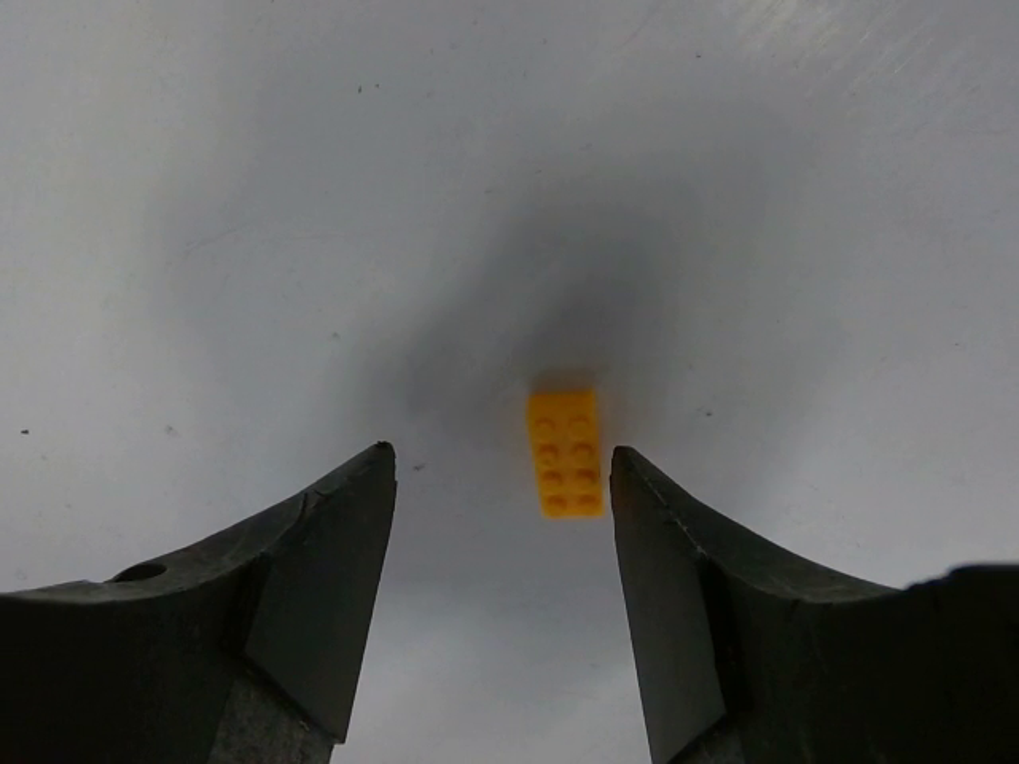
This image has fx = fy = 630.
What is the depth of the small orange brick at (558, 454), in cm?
15.3
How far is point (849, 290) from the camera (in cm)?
12.8
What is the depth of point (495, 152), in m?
0.120
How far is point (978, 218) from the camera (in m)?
0.117
